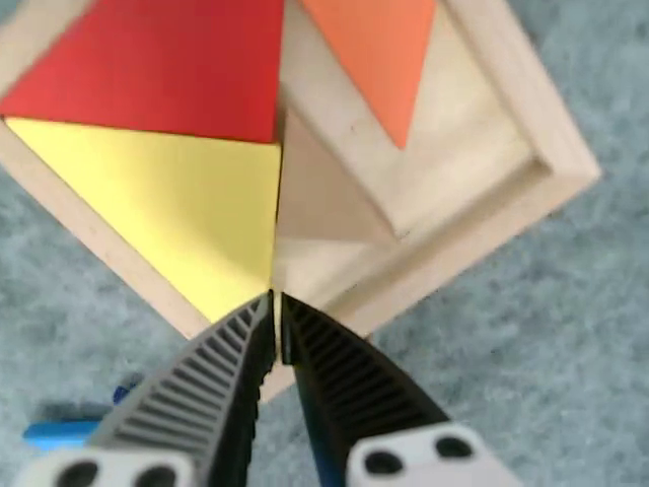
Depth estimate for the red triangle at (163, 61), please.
Maybe 102 mm.
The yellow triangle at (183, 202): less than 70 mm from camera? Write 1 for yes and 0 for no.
0
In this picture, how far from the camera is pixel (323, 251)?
It's 129 mm away.
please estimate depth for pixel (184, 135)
Looks like 109 mm.
